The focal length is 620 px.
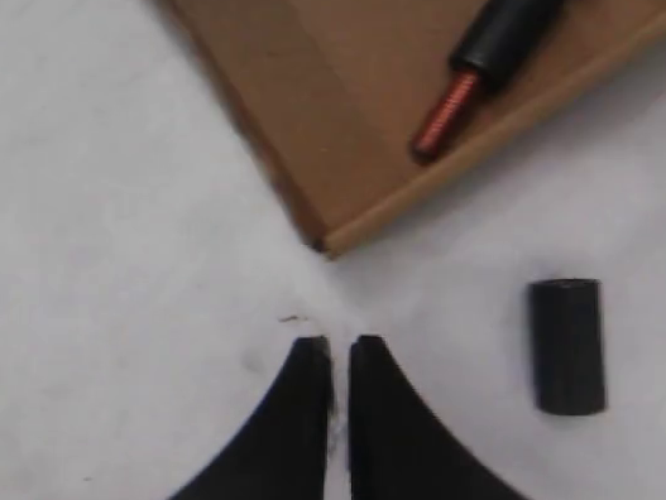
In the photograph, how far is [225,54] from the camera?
17.8 centimetres

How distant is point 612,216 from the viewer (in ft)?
0.581

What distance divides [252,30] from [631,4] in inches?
4.23

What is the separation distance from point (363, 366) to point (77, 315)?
114 millimetres

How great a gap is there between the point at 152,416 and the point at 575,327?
121mm

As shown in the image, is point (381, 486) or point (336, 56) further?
point (336, 56)

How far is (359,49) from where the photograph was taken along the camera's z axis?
0.176 meters

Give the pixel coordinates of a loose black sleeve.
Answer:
(568,345)

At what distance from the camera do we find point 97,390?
0.607 ft

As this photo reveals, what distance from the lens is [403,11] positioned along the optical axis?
0.175m

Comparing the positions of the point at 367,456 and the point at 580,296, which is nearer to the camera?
the point at 367,456

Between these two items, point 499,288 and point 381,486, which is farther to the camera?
point 499,288

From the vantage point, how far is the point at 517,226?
0.178 metres

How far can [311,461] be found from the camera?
0.077 meters

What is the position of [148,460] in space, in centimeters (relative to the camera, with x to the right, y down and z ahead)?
(-5.4, 6.1, 18.5)

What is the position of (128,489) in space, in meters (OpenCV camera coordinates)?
(-0.059, 0.069, 0.185)

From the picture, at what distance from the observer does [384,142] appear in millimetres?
176

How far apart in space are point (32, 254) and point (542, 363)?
0.150 meters
